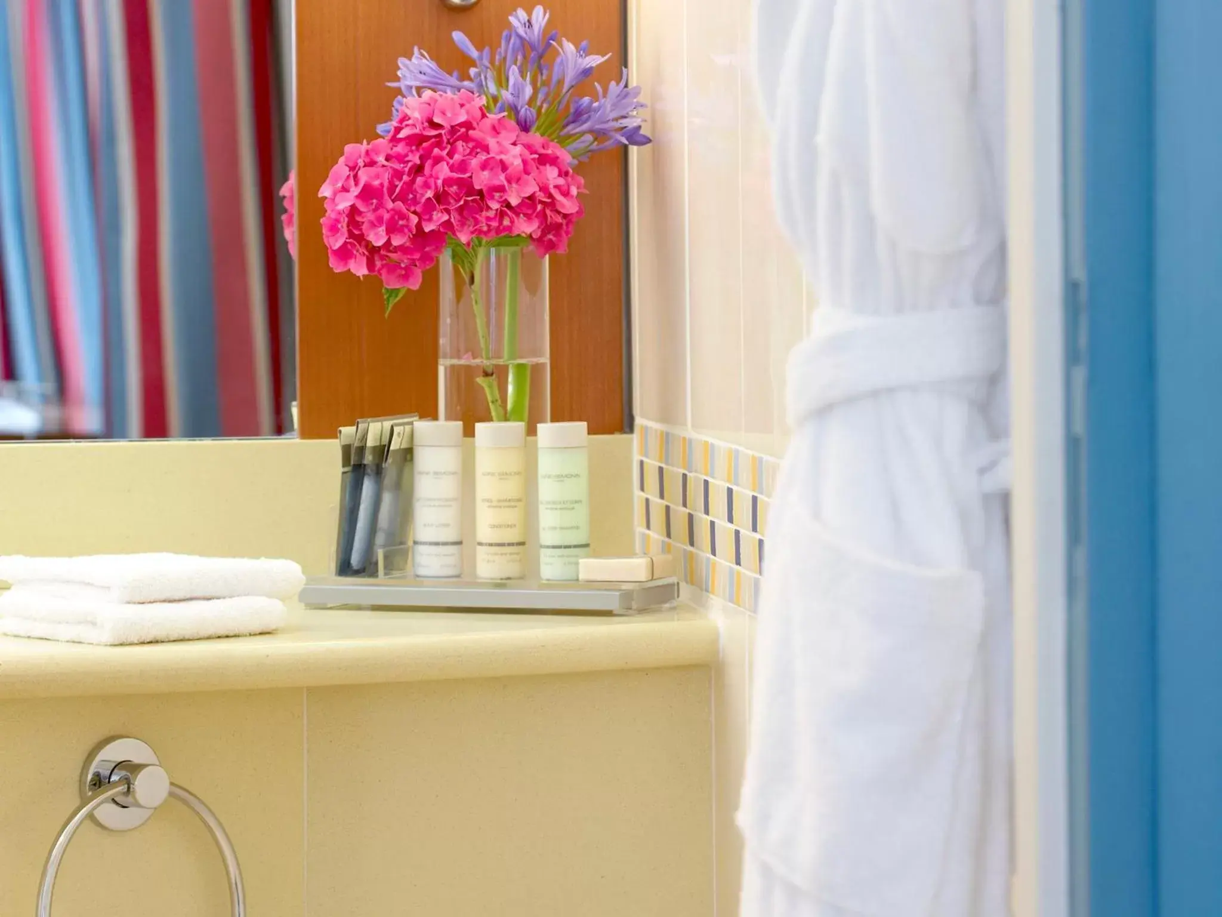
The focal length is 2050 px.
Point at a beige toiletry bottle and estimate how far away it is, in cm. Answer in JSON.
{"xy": [500, 500], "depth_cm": 159.6}
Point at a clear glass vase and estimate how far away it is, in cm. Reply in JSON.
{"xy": [494, 335], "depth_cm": 164.3}
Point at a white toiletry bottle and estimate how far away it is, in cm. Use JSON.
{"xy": [564, 499], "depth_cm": 159.0}
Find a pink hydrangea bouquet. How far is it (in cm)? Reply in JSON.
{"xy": [475, 160], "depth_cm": 156.5}
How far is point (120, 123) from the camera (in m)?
1.711
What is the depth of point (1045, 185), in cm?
105.1
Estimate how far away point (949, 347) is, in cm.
108.6
